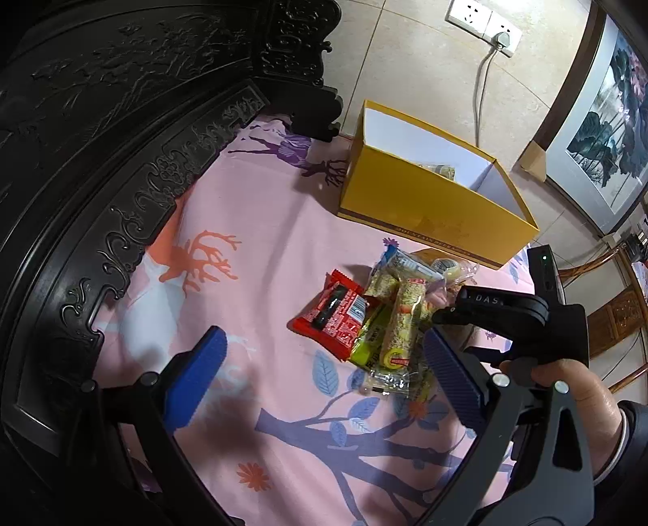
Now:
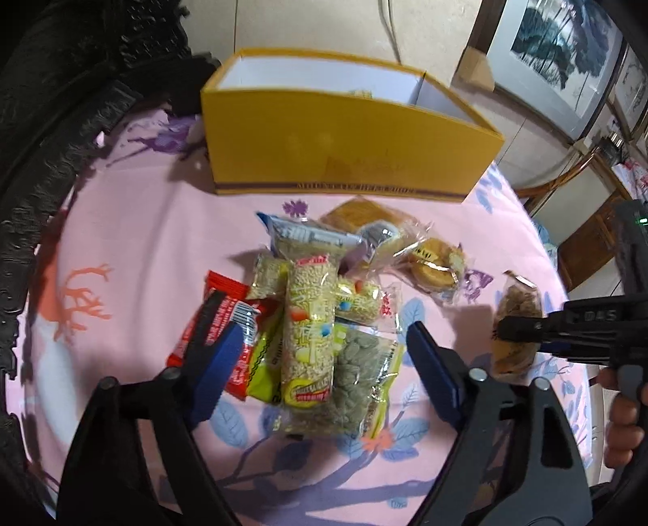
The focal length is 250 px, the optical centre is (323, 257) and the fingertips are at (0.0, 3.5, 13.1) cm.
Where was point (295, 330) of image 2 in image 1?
[401, 318]
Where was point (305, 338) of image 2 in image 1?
[406, 324]
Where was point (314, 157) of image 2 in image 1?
[416, 213]
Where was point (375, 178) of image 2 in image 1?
[447, 238]
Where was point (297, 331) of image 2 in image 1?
[402, 319]
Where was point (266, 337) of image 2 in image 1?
[368, 323]
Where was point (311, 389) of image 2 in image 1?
[401, 356]
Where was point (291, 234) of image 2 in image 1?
[405, 263]
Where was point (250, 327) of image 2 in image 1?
[363, 312]
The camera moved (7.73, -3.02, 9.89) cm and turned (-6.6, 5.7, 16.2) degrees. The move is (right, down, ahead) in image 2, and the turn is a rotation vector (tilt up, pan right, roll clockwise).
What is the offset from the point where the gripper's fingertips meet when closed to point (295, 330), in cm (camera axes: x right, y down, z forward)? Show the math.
Same point in image 1: (401, 318)
Lens distortion: too large to triangulate
Depth by eye ≈ 13.8 cm
Right of the camera ≈ -1.6 cm
Down from the camera ≈ 4.2 cm
From the fingertips = (right, down, depth) - fingertips = (-1.6, 4.2, 13.8) - (0.0, 3.5, 13.1) = (-1.6, 0.7, 0.7) cm
Between the fingers? maybe
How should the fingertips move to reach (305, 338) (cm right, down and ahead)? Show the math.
Same point in image 1: (406, 324)
Lens distortion: too large to triangulate
Depth by eye ≈ 13.7 cm
Right of the camera ≈ -1.0 cm
Down from the camera ≈ 4.6 cm
From the fingertips = (right, down, depth) - fingertips = (-1.0, 4.6, 13.7) - (0.0, 3.5, 13.1) = (-1.0, 1.1, 0.6) cm
Between the fingers? maybe
